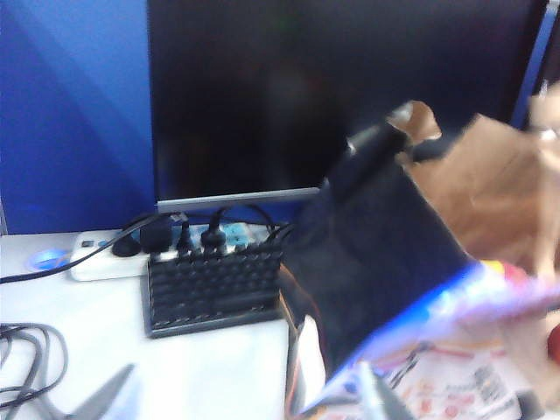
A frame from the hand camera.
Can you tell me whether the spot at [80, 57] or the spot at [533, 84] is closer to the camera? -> The spot at [80, 57].
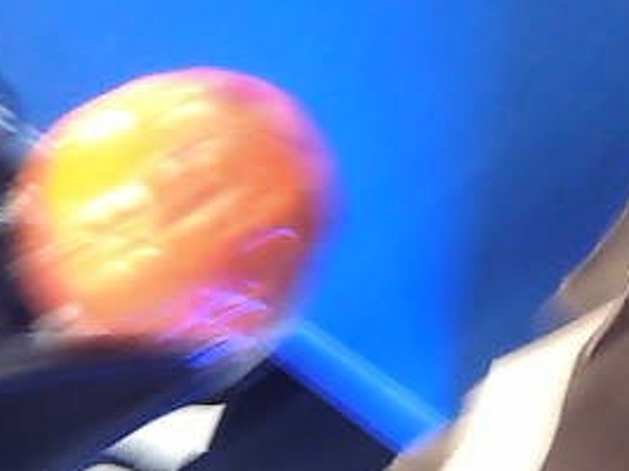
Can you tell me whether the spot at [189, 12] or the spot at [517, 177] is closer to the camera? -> The spot at [189, 12].
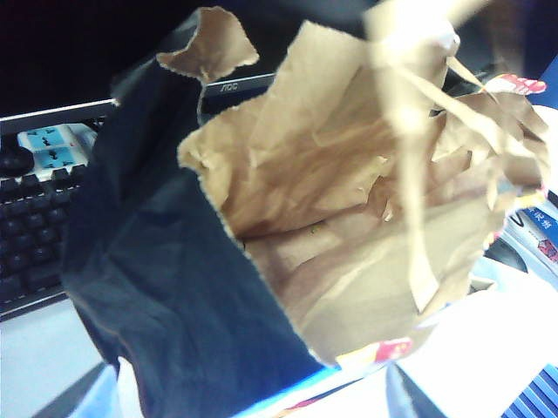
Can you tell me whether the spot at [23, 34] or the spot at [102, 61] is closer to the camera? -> The spot at [23, 34].
